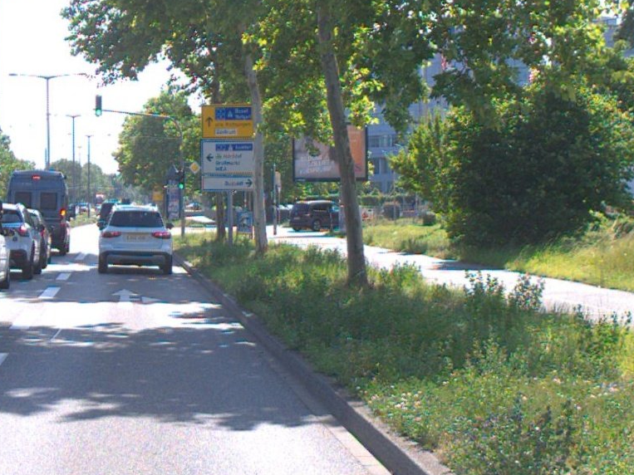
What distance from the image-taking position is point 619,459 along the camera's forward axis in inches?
283

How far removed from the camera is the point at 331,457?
8.63 meters

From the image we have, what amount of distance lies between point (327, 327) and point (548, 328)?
8.30 feet

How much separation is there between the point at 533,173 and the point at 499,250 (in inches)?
152

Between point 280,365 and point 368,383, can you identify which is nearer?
point 368,383

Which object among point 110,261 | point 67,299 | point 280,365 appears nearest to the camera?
point 280,365

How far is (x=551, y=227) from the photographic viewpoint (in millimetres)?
38529

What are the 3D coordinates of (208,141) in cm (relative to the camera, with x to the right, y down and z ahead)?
(-382, -323, 4749)

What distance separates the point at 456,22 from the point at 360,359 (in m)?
12.8

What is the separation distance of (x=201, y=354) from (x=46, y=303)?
7219 mm

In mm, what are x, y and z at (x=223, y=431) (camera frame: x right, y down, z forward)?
(-677, 1328, 9664)

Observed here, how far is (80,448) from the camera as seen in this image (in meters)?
8.68

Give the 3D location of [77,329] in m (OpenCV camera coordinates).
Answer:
(-3.07, 1.13, 17.09)

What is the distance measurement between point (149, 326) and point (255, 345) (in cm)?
249

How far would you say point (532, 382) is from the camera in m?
10.5

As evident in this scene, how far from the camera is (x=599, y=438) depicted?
7785 millimetres

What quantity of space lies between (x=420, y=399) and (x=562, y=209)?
96.9 ft

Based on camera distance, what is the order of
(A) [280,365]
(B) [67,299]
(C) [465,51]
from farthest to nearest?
(B) [67,299]
(C) [465,51]
(A) [280,365]

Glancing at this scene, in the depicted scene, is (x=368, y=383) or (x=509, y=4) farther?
(x=509, y=4)

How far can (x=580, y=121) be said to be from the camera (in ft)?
125

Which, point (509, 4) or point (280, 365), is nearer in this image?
point (280, 365)

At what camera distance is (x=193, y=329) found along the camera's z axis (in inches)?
691

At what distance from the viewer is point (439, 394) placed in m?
10.0
